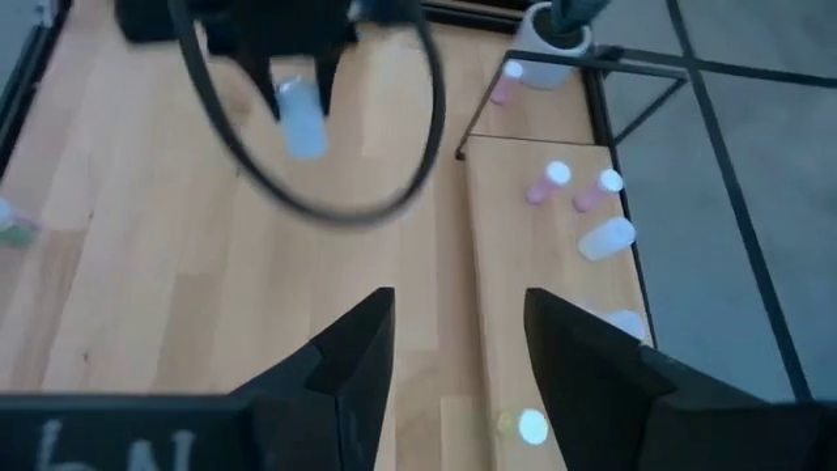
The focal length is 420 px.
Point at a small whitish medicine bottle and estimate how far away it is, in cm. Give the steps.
Position in the image: (521, 424)
Endpoints: (523, 410), (523, 442)
Apparent size = 442 - 410 = 32 px
Real size ≈ 2.5 cm
Depth = focal length × real size / apparent size = 420 × 2.5 / 32 = 32.8 cm
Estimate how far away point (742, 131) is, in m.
1.957
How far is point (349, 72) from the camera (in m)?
0.584
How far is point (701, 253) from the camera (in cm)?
165.4
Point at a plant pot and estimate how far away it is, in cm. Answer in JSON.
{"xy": [544, 76], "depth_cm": 61.3}
